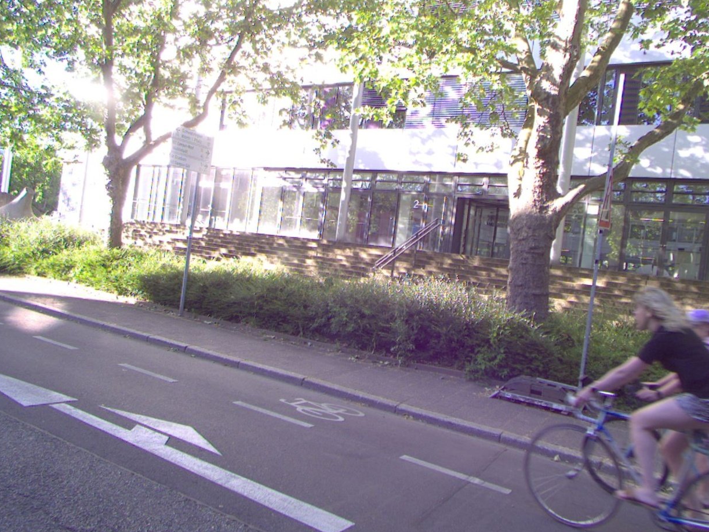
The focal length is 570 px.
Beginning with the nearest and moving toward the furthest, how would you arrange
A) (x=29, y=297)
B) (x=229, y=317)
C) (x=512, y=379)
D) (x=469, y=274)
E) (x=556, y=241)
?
(x=512, y=379), (x=556, y=241), (x=229, y=317), (x=29, y=297), (x=469, y=274)

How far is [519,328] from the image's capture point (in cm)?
833

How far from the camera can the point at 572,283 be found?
1510cm

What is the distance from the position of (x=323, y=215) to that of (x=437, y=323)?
1757 centimetres

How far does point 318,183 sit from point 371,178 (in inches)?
130

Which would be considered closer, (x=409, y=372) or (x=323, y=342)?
(x=409, y=372)

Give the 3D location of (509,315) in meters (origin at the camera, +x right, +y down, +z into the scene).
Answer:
(2.32, 0.71, 8.53)

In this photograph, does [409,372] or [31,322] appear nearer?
[409,372]

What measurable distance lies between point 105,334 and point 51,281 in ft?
18.8

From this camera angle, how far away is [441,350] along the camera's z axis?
864 centimetres

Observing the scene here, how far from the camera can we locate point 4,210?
17.9 m

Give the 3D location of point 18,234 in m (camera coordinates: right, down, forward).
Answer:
(-8.96, -0.82, 15.23)

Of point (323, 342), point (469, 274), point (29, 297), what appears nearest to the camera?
point (323, 342)

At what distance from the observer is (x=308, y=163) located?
85.9 ft

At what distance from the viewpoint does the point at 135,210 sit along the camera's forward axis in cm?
3306

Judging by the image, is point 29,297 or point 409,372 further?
point 29,297

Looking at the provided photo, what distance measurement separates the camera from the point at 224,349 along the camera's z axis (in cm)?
880

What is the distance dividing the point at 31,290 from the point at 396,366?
849 cm

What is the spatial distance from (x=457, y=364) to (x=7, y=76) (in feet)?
66.2

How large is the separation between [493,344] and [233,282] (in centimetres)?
578

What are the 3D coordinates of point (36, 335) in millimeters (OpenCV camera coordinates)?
(-4640, 968, 8332)

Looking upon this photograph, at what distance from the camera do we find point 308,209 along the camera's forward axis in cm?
3063

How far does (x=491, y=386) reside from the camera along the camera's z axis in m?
8.11
